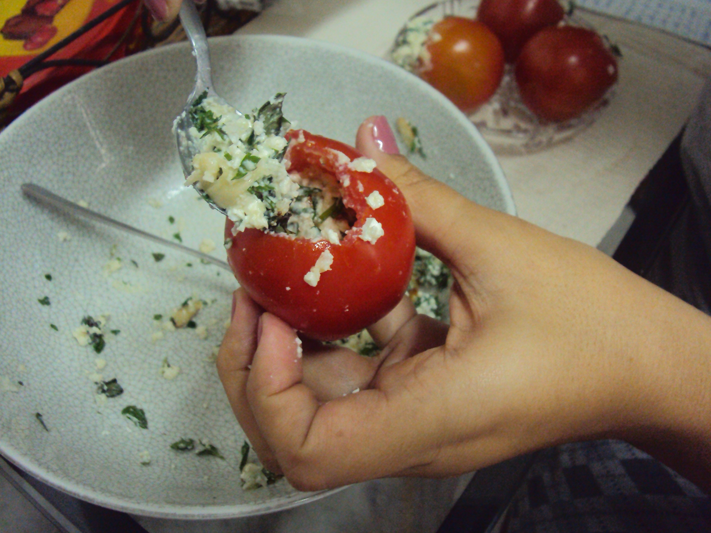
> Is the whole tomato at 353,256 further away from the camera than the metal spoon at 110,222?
No
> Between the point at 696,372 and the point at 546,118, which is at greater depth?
Comparing the point at 696,372 with the point at 546,118, the object at greater depth is the point at 546,118.
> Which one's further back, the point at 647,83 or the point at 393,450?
Of the point at 647,83 and the point at 393,450, the more distant from the viewpoint is the point at 647,83.
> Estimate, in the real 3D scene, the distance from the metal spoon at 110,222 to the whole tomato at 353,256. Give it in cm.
Measured in 3D, the distance from the metal spoon at 110,222 to the whole tomato at 353,256 is 13.4 cm.
